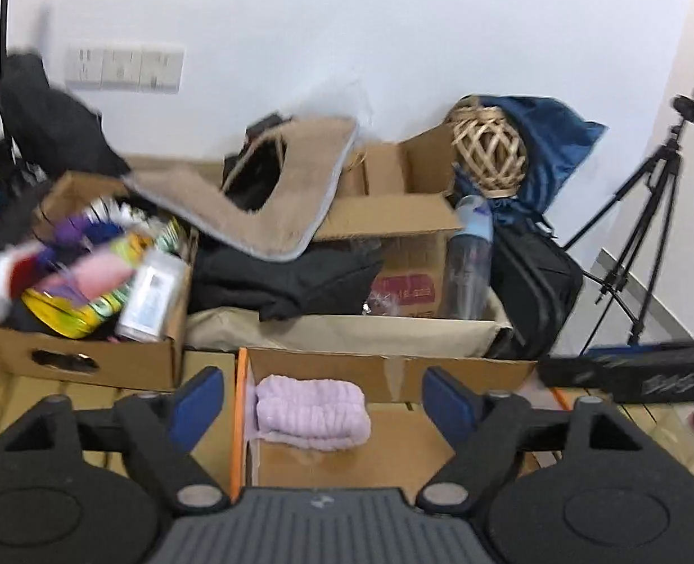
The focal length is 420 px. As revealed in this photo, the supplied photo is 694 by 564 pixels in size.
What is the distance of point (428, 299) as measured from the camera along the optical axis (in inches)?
24.61

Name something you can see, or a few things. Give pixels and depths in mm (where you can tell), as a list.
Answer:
- wicker ball (489, 152): 805 mm
- tripod (666, 208)
- beige mat (273, 197): 561 mm
- folded lilac fluffy cloth (309, 413): 350 mm
- bottle (469, 258): 628 mm
- black bag (537, 287): 562 mm

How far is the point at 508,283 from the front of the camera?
1.984 ft

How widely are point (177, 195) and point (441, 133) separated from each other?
407 mm

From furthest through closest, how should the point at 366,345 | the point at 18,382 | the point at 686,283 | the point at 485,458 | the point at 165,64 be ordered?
the point at 686,283 → the point at 165,64 → the point at 366,345 → the point at 18,382 → the point at 485,458

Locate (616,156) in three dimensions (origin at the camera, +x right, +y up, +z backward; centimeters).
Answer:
(85.8, 38.9, -108.7)

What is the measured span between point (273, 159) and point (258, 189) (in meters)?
0.066

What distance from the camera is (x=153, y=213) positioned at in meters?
0.516

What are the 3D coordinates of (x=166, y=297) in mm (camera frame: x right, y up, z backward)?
(-157, -14, -342)

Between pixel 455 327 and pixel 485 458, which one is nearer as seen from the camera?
pixel 485 458

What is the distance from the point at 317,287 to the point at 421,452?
0.206 meters

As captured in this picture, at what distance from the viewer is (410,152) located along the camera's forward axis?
0.790 meters

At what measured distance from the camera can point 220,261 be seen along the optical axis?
463 mm

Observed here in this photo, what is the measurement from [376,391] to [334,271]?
13.9 cm

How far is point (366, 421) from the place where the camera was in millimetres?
361

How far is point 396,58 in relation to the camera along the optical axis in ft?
2.662

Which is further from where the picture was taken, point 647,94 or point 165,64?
point 647,94

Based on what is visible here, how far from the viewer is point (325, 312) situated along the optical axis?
0.472 meters
